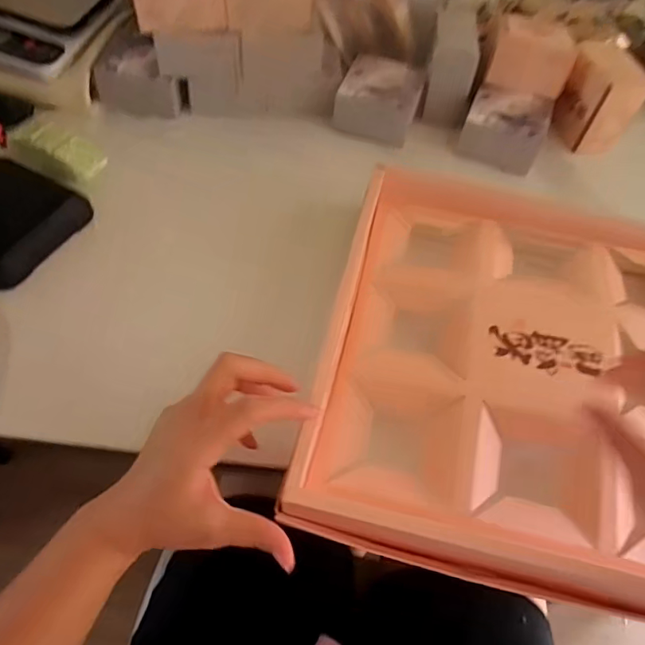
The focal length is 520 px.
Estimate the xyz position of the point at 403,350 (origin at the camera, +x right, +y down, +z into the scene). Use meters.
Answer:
(0.063, 0.023, 0.409)

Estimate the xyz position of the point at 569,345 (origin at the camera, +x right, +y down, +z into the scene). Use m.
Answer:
(0.192, 0.019, 0.407)

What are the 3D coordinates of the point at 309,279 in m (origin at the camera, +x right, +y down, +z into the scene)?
(-0.014, -0.045, 0.554)

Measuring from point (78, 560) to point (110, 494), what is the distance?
4.3 centimetres

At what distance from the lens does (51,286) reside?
470 mm

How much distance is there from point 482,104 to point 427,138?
7.2cm

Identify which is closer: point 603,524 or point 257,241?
point 603,524

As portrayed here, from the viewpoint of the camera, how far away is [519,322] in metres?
0.418

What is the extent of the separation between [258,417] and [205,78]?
428mm

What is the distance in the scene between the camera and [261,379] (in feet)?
1.089

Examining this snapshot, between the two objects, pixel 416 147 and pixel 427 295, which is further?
pixel 416 147

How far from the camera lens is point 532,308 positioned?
1.396ft

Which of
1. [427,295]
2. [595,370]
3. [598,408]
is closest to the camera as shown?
[598,408]

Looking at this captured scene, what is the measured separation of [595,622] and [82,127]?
1.200 metres

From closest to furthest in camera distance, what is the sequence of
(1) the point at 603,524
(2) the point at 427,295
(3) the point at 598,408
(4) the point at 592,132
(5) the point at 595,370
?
1. (3) the point at 598,408
2. (1) the point at 603,524
3. (5) the point at 595,370
4. (2) the point at 427,295
5. (4) the point at 592,132

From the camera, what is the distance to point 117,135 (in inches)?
22.50

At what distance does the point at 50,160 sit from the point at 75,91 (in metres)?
0.105

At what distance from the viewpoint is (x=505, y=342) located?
0.408m

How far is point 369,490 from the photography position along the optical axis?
0.350m

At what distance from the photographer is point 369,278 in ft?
1.481

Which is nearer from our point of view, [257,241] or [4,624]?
[4,624]

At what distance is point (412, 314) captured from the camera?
1.403 feet

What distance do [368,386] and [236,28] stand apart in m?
0.391
